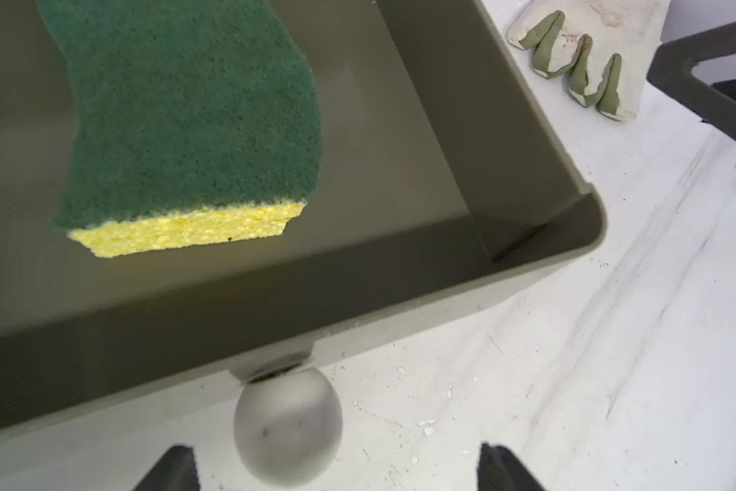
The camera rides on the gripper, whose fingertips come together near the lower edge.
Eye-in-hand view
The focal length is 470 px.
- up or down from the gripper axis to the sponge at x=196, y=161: Up.
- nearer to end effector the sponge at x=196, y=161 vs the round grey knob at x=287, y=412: The round grey knob.
